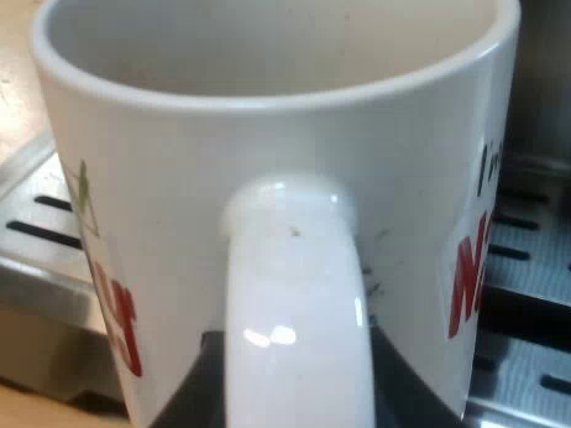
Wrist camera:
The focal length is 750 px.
The straight-line distance between the white mug @ (276, 147) and the spot at (114, 241) is 1.5 in.
The direct distance between the spot at (317, 9) and the spot at (494, 225) works out to 4.7 in.
Relative to the camera, the spot at (317, 9) sits at a depth of 6.8 in.
The white mug @ (276, 147) appears at a camera distance of 4.3 in.
Relative to the camera, the spot at (333, 361) sits at a depth of 3.3 in.
The spot at (555, 264) appears at a camera distance of 9.6 in.
From the camera, the spot at (494, 225) is more distant than the spot at (501, 379) by 1.9 in.
The picture puts the spot at (114, 241) at a depth of 5.1 in.
